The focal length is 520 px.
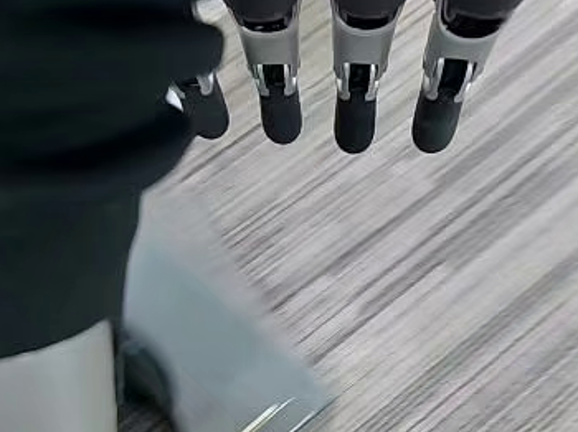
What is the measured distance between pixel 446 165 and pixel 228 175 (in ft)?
1.067

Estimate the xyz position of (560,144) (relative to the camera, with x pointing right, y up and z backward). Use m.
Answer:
(0.355, 0.094, -0.673)

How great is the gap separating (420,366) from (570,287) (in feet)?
0.647

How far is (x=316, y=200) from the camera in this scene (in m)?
0.745

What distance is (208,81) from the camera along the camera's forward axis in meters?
0.143

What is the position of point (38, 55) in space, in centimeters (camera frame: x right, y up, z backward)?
(-1.9, 1.2, -4.3)

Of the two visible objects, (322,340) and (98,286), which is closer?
(98,286)

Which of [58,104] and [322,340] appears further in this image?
[322,340]

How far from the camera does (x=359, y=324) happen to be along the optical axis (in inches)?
25.16

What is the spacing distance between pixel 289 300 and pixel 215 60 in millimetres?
632

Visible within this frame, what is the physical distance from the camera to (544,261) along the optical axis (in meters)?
0.609

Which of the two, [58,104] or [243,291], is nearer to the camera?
[58,104]

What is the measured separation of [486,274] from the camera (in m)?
0.621

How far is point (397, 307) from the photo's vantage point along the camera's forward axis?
63.5 cm

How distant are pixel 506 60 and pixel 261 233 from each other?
17.09 inches

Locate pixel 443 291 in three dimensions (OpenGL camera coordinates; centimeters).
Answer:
(19.1, -9.2, -62.8)

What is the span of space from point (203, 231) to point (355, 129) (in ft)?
2.056

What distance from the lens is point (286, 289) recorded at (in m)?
0.687

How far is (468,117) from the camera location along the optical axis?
0.734 metres

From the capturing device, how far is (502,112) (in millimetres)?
721
